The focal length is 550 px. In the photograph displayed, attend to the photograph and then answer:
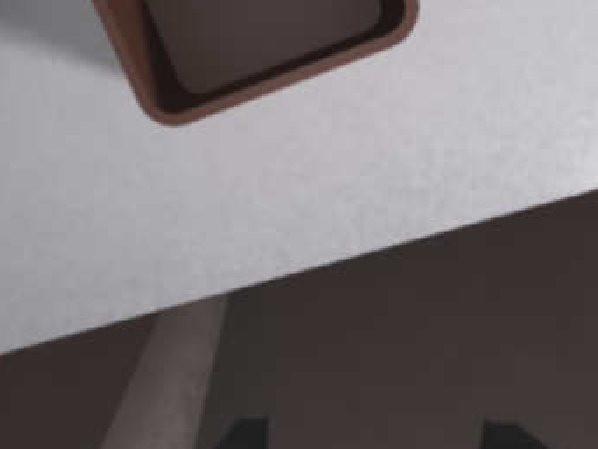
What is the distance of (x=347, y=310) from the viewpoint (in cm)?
88.2

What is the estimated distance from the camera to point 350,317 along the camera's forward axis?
0.86 m

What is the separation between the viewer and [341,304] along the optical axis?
0.90m

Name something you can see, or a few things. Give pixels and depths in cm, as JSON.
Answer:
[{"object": "bin", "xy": [222, 21], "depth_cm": 34.6}]

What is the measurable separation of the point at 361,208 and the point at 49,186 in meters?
0.23

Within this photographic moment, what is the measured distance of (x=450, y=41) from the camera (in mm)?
356

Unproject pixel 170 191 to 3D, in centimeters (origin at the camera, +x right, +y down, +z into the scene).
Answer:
(-9.3, -2.4, 39.1)

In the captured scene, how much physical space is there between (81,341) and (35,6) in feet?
2.79

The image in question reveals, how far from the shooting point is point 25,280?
16.41 inches

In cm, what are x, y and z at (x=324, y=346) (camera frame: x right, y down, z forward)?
(3.6, 17.7, 80.9)

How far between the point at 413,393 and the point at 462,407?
0.06m

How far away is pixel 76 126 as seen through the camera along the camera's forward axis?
0.37 metres

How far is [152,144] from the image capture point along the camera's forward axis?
37.9 cm

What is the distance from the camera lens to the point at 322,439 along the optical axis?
25.37 inches
